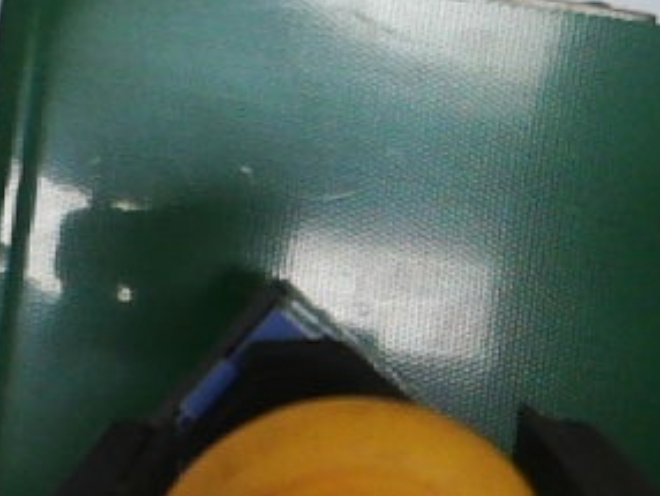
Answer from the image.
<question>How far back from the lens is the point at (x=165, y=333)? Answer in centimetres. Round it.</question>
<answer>About 19 cm from the camera.</answer>
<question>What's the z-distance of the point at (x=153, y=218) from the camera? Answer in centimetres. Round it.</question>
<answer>Roughly 19 cm.</answer>
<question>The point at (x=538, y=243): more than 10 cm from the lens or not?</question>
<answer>yes</answer>
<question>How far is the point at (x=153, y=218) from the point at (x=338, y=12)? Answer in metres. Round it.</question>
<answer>My estimate is 0.05 m.</answer>
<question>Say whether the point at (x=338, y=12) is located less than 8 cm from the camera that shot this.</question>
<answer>no</answer>
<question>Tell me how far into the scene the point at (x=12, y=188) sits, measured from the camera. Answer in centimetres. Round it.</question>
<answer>Maybe 19 cm.</answer>
